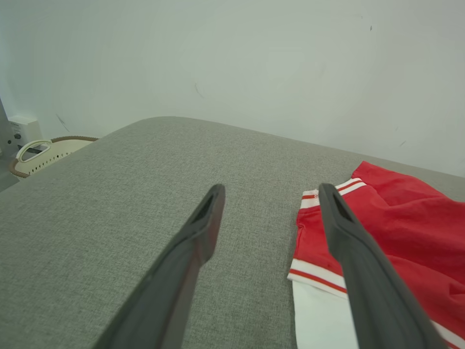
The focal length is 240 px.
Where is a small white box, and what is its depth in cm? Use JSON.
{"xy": [24, 125], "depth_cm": 65.6}
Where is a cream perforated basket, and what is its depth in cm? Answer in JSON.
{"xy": [63, 146], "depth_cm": 67.0}
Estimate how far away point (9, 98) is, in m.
0.668
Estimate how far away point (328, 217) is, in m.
0.087
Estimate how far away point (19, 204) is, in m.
0.223
